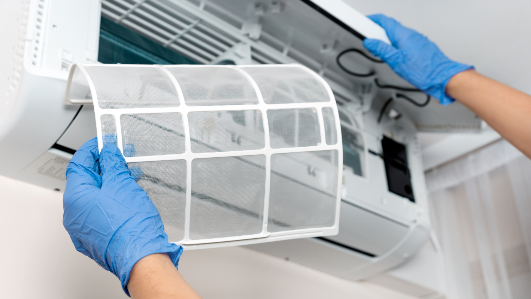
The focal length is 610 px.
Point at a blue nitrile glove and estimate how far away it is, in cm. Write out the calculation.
Pixel: (111, 212)
Edges: (77, 151), (128, 294)
Apparent size = sqrt((128 - 77)^2 + (294 - 151)^2) = 152 px
Actual size ≈ 15.9 cm
Distance from the camera = focal length * actual size / apparent size = 610 * 15.9 / 152 = 63.8 cm
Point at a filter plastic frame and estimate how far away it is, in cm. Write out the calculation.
Pixel: (242, 153)
Edges: (68, 85), (340, 193)
Apparent size = sqrt((340 - 68)^2 + (193 - 85)^2) = 293 px
Actual size ≈ 34.0 cm
Distance from the camera = focal length * actual size / apparent size = 610 * 34.0 / 293 = 70.8 cm
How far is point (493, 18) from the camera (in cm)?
102.8
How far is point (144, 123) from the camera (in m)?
0.668
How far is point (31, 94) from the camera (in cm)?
69.3
